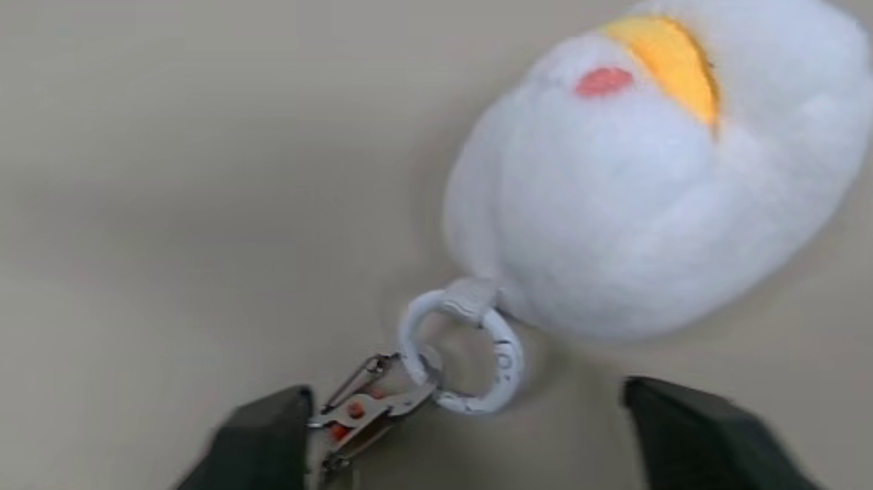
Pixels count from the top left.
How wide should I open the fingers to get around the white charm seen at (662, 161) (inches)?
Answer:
2.4in
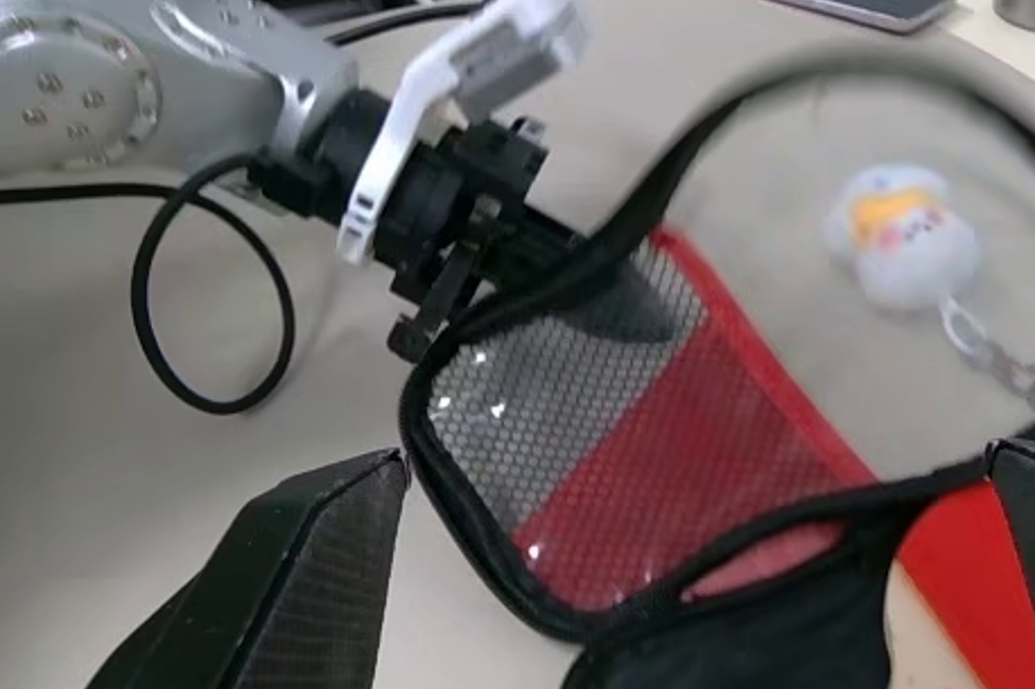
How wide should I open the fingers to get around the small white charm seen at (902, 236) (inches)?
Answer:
1.7in
